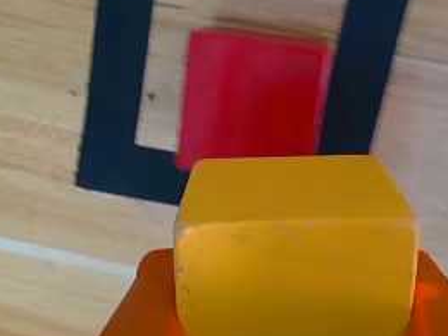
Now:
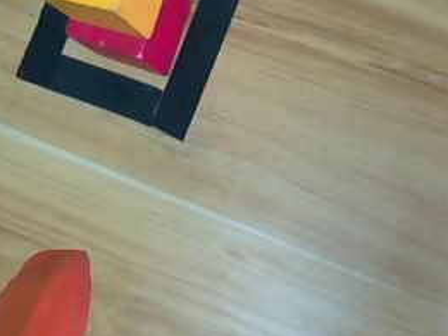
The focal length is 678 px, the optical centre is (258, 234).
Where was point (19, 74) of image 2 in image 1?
[80, 182]
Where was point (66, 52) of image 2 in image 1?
[142, 141]
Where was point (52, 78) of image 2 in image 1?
[131, 181]
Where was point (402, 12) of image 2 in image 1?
out of view
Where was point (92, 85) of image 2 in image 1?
hidden
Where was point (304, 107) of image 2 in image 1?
out of view
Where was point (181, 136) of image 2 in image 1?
hidden
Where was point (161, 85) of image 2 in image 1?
hidden
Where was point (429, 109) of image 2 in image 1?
out of view
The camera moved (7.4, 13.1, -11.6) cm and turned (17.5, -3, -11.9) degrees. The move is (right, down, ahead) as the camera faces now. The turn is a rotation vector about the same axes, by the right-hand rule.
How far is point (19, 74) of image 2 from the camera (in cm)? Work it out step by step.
In image 1: (80, 182)
Lens distortion: small
Without the rotation = (80, 182) rotated by (-17.5, 3, 11.9) degrees = (108, 357)
Parallax in y = 357 - 74 = 283 px
Pixels from centre = 357 - 234 = 123 px
Depth = (focal length × move down - pixels from centre × move ahead) / parallax = (678 × 13.1 - 123 × (-11.6)) / 283 = (8881.8 - (-1426.8)) / 283 = 10308.6 / 283 = 36.4 cm
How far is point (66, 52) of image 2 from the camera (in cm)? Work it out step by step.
In image 1: (142, 141)
Lens distortion: small
Without the rotation = (142, 141) rotated by (-17.5, 3, 11.9) degrees = (178, 330)
Parallax in y = 330 - 52 = 278 px
Pixels from centre = 330 - 234 = 96 px
Depth = (focal length × move down - pixels from centre × move ahead) / parallax = (678 × 13.1 - 96 × (-11.6)) / 278 = (8881.8 - (-1113.6)) / 278 = 9995.4 / 278 = 36.0 cm
